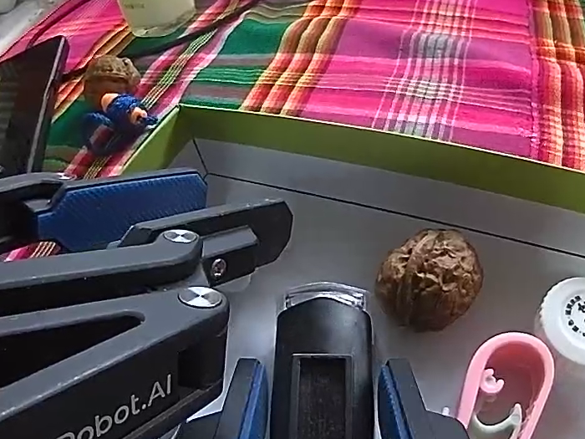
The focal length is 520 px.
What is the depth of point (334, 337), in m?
0.120
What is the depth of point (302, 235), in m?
0.173
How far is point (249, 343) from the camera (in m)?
0.152
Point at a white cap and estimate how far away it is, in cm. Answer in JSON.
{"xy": [584, 326], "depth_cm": 11.7}
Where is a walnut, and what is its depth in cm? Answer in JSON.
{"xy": [429, 290], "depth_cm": 12.8}
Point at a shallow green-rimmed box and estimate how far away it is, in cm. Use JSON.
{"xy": [488, 176], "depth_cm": 14.2}
